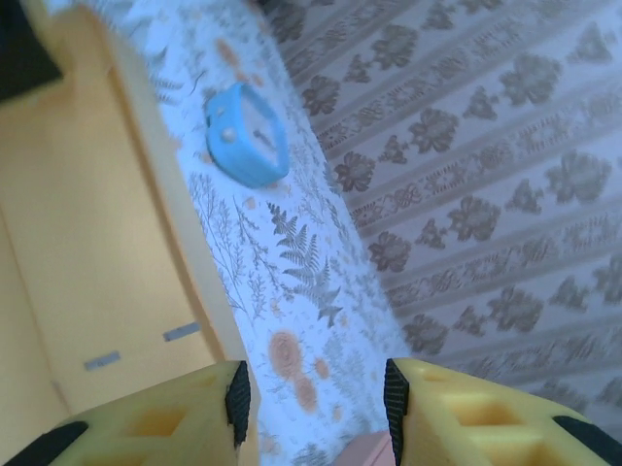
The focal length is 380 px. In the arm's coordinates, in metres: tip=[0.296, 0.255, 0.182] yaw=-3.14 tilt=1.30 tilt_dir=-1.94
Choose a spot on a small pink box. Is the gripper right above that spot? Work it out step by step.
Small pink box: pixel (367, 450)
Going straight down, the gripper lands at: (23, 456)
Error right in the image ~ 0.258 m
Error up in the image ~ 0.030 m
Image right, in the arm's axes = (cos(yaw), sin(yaw)) = (cos(-3.14), sin(-3.14)) = (-1.000, -0.002)
Image up, in the arm's axes = (-sin(yaw), cos(yaw)) = (0.002, -1.000)
Move = error right * image right + error up * image up = 0.258 * (-1.000, -0.002) + 0.030 * (0.002, -1.000) = (-0.258, -0.031) m
Target = tip + move = (0.296, 0.255) + (-0.258, -0.031) = (0.038, 0.224) m
Length of the move = sqrt((-0.258)**2 + (-0.031)**2) = 0.260 m
Lined up (within 0.02 m)? 0.260 >= 0.02, so no
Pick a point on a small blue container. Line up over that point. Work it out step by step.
Small blue container: pixel (247, 140)
Going straight down, the gripper lands at: (23, 456)
Error right in the image ~ 0.058 m
Error up in the image ~ 0.252 m
Image right, in the arm's axes = (cos(yaw), sin(yaw)) = (cos(-3.14), sin(-3.14)) = (-1.000, -0.002)
Image up, in the arm's axes = (-sin(yaw), cos(yaw)) = (0.002, -1.000)
Move = error right * image right + error up * image up = 0.058 * (-1.000, -0.002) + 0.252 * (0.002, -1.000) = (-0.057, -0.252) m
Target = tip + move = (0.296, 0.255) + (-0.057, -0.252) = (0.239, 0.003) m
Length of the move = sqrt((-0.057)**2 + (-0.252)**2) = 0.258 m
Lined up already (within 0.02 m)? 0.258 >= 0.02, so no
